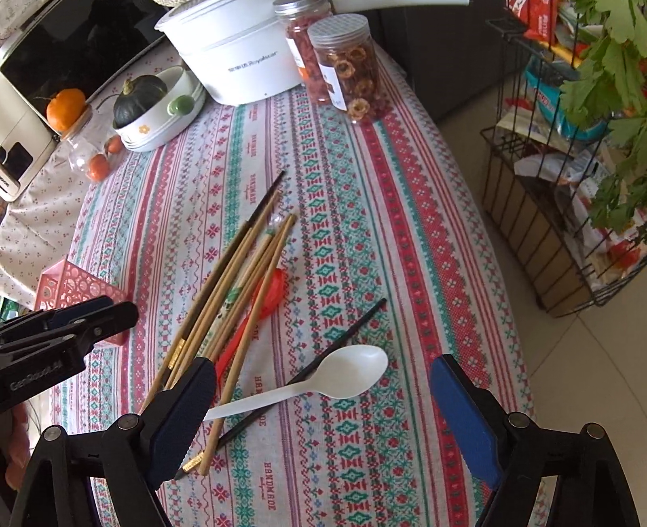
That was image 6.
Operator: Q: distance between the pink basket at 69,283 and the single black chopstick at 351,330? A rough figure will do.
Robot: Roughly 11 in in a straight line.
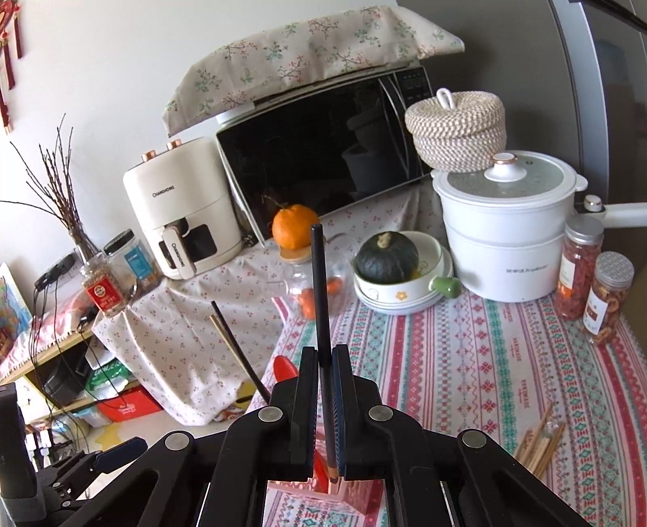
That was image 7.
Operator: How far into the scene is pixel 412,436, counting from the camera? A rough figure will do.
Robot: Its depth is about 3 in.
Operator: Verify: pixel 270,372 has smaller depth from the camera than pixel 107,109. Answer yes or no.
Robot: yes
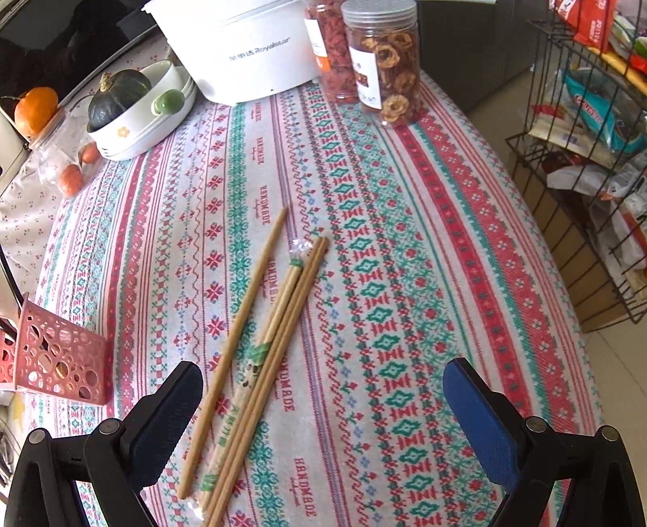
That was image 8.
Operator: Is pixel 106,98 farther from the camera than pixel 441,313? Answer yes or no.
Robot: yes
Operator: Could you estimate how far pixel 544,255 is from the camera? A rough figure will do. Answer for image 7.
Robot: That's 13 in.
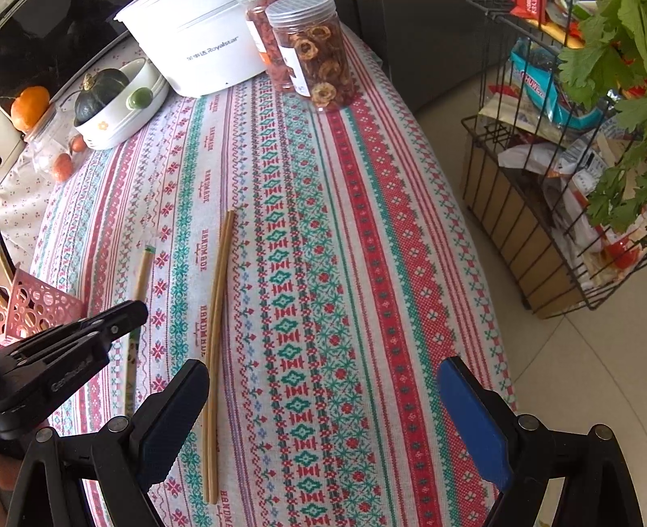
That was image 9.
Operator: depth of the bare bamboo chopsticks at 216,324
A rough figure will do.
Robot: Approximately 8 in.
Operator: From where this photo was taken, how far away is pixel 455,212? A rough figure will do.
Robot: Looks like 8 in.
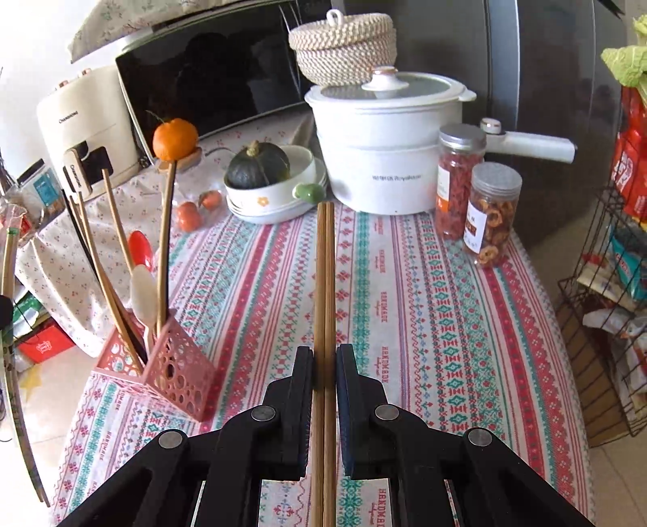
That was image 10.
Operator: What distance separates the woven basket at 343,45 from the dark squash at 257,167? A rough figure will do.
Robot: That's roughly 9 in.
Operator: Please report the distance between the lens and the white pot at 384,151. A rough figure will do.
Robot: It's about 14 in away.
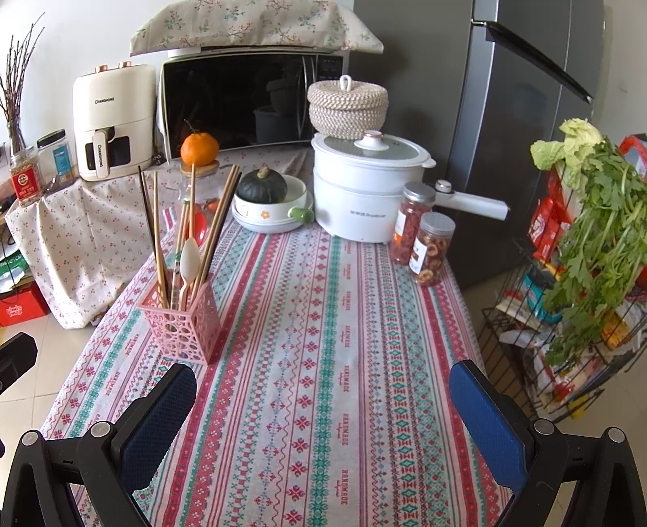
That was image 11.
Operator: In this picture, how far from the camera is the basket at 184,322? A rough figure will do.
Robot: The camera is 12 in from the basket at 184,322.
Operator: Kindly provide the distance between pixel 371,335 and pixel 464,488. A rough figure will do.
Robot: About 10 in, straight-line.
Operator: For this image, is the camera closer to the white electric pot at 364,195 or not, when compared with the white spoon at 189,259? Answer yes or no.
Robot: no
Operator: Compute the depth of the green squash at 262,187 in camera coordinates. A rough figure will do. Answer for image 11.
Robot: Its depth is about 22 in.
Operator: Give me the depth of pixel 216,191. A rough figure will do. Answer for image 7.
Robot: Its depth is about 25 in.
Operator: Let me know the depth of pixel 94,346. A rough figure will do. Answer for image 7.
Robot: Around 28 in.
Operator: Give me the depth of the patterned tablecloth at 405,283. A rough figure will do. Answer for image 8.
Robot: Close to 8 in.
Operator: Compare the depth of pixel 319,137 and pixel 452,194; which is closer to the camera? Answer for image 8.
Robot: It's pixel 452,194.
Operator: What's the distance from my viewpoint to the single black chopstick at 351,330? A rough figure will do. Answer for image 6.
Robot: Roughly 9 in.
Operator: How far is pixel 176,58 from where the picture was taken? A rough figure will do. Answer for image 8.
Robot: It's about 17 in away.
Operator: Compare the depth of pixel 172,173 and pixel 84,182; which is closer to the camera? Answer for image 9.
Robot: Closer: pixel 172,173
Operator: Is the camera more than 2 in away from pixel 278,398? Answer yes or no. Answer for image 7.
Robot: yes
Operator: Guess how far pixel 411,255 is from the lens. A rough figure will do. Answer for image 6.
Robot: 9 in or so.
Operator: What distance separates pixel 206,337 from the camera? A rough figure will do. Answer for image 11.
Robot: I'd say 14 in.
